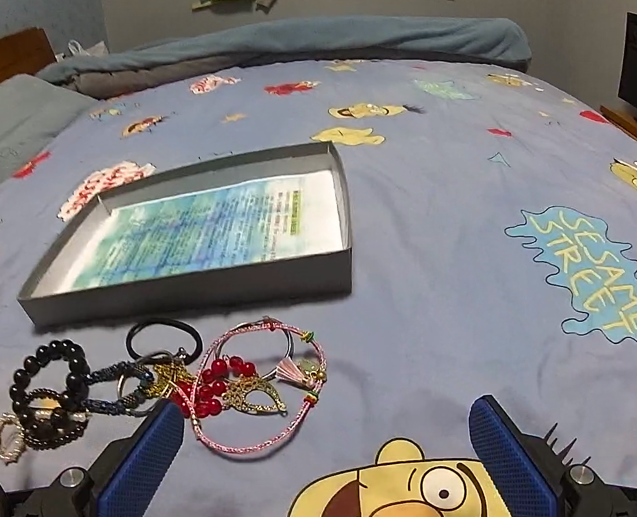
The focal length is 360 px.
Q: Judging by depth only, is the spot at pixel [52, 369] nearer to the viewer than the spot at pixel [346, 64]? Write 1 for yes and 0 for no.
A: 1
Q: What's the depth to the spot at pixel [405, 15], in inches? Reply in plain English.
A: Maybe 71.7 inches.
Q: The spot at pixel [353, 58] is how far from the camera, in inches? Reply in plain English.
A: The spot at pixel [353, 58] sits about 40.8 inches away.
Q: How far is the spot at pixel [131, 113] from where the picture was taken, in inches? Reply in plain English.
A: Approximately 31.3 inches.
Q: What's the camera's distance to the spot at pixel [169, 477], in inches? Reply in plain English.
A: The depth is 5.9 inches.
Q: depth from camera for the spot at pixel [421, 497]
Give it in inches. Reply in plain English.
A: The spot at pixel [421, 497] sits about 5.2 inches away.
